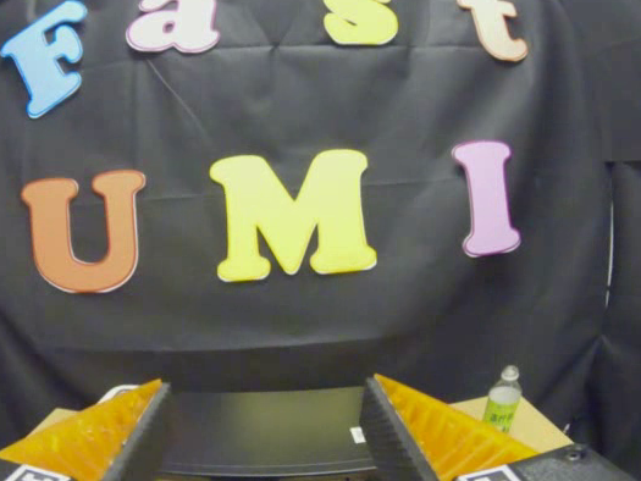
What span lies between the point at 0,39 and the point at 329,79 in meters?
0.99

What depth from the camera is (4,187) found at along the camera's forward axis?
751 mm

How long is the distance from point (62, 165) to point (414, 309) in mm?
929

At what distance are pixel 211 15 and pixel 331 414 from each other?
1034 millimetres

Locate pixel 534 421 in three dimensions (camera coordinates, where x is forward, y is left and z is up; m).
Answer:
(0.680, -0.487, -0.454)

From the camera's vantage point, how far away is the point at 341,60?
86.1 cm

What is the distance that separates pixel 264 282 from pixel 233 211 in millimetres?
192

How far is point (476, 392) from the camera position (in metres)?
0.95

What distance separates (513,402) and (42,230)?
110.1 centimetres

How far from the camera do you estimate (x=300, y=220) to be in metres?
0.87

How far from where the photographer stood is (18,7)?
697 millimetres

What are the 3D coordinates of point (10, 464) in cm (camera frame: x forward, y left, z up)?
(5.8, 7.5, -6.7)

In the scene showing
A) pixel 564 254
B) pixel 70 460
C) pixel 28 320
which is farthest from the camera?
pixel 564 254

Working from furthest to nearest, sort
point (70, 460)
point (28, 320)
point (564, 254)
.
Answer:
point (564, 254), point (28, 320), point (70, 460)

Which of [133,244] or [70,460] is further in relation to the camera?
[133,244]

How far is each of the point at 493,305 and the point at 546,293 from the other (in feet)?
0.61

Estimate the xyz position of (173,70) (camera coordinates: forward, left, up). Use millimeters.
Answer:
(809, 338, 469)

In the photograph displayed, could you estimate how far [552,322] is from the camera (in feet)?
3.17

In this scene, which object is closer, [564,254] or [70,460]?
[70,460]

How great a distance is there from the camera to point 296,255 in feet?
2.85

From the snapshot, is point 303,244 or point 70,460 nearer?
point 70,460

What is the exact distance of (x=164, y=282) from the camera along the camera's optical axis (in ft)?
2.70

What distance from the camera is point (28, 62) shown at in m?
0.73
